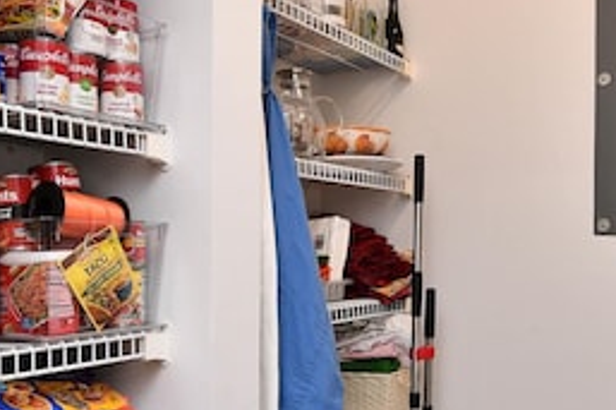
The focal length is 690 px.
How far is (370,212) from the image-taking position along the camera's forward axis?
2.22 meters

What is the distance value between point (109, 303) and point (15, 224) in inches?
7.1

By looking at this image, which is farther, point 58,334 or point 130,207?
point 130,207

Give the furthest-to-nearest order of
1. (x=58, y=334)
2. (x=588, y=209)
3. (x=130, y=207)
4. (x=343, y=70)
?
1. (x=343, y=70)
2. (x=588, y=209)
3. (x=130, y=207)
4. (x=58, y=334)

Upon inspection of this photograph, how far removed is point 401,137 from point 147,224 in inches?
41.9

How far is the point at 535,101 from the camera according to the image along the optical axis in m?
1.92

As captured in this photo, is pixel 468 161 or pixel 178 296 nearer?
pixel 178 296

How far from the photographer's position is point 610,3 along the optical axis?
5.92 feet

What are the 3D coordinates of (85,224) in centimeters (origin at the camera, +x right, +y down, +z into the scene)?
(-34, 3, 122)

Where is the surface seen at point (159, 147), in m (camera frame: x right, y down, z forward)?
(-0.24, -0.10, 1.29)

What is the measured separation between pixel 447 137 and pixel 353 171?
0.39 metres

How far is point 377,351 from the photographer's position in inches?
75.0

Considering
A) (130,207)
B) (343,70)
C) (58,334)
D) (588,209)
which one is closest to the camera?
(58,334)

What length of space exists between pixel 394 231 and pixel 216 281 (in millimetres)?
1012

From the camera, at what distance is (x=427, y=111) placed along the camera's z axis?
2127mm

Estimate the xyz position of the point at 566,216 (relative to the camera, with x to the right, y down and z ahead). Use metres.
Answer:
(0.74, 0.03, 1.85)

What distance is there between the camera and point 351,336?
1.95 meters

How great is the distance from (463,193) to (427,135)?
219mm

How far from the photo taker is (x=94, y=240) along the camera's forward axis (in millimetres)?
1224

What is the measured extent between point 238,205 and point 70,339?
0.35 metres

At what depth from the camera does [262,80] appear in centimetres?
144

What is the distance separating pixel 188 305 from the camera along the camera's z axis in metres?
1.28
